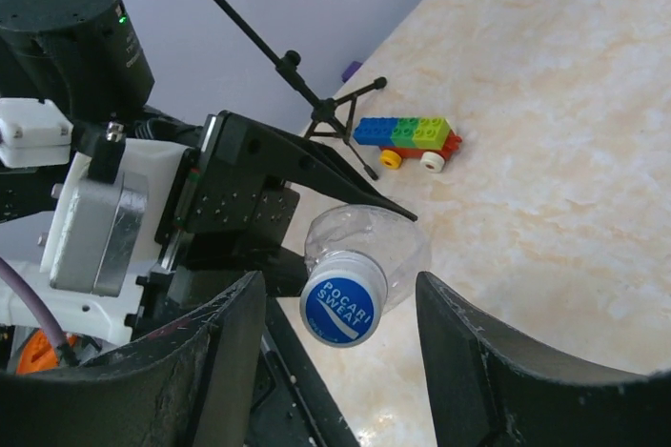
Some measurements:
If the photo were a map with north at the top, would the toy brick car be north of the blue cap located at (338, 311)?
Yes.
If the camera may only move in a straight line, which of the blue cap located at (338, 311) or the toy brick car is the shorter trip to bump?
The blue cap.
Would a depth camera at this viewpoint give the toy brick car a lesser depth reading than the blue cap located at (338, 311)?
No.
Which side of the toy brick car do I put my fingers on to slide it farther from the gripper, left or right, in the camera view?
Left.
